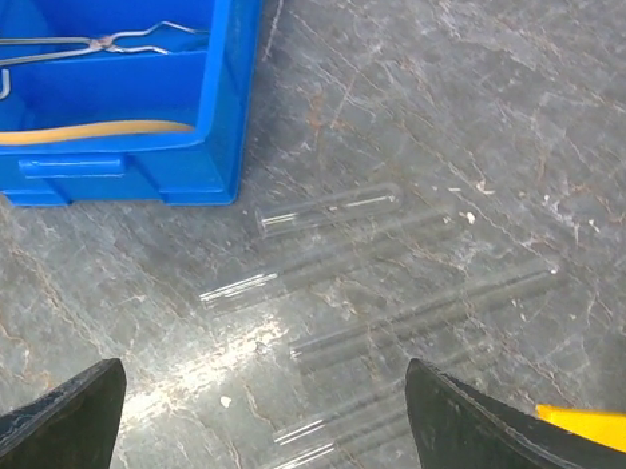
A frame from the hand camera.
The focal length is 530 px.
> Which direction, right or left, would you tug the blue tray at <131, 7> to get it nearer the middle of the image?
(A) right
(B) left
A
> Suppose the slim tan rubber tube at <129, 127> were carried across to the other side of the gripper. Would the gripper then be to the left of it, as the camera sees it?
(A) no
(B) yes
B
